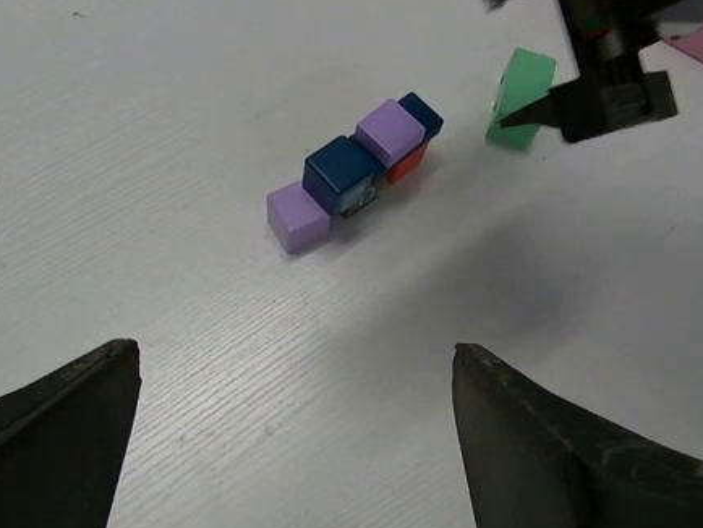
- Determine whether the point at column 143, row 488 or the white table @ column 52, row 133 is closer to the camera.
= point at column 143, row 488
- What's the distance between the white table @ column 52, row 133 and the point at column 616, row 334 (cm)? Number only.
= 38.8
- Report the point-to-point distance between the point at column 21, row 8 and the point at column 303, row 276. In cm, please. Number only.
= 29.0
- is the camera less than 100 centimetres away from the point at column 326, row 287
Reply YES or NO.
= YES
